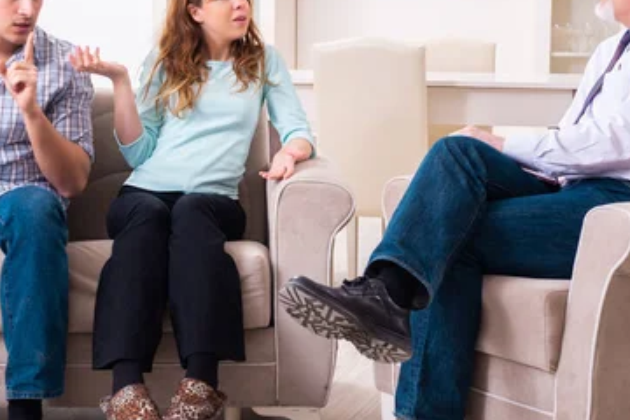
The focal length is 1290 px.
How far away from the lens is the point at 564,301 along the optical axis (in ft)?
7.03

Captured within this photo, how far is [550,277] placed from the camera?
7.39 feet

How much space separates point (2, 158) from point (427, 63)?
299cm

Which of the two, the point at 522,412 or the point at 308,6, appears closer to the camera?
the point at 522,412

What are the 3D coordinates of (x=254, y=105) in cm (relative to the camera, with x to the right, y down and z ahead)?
(-13, -23, 284)

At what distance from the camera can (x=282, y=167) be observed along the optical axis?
266 cm

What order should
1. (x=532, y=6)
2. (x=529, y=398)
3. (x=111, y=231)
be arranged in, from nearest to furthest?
(x=529, y=398) → (x=111, y=231) → (x=532, y=6)

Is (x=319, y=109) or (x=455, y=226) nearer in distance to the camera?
(x=455, y=226)

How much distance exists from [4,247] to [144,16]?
4.65 metres

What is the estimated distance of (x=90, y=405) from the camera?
8.29 feet

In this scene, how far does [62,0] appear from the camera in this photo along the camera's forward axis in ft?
23.3

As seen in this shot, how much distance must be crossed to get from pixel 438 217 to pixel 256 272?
45 cm

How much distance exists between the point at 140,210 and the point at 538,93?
205cm

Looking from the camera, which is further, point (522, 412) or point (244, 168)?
point (244, 168)

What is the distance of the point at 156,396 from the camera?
8.37 ft

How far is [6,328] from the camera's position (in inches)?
95.3

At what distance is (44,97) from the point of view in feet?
8.67

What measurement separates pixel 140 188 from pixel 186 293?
17.2 inches

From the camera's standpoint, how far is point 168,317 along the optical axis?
8.11ft

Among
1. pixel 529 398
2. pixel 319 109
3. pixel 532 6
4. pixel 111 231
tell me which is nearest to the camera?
pixel 529 398

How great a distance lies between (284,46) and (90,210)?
3.77m

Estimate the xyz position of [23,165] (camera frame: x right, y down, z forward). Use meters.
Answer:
(-0.60, -0.09, 2.64)

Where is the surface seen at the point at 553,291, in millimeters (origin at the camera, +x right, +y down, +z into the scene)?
(392, 133, 2141)
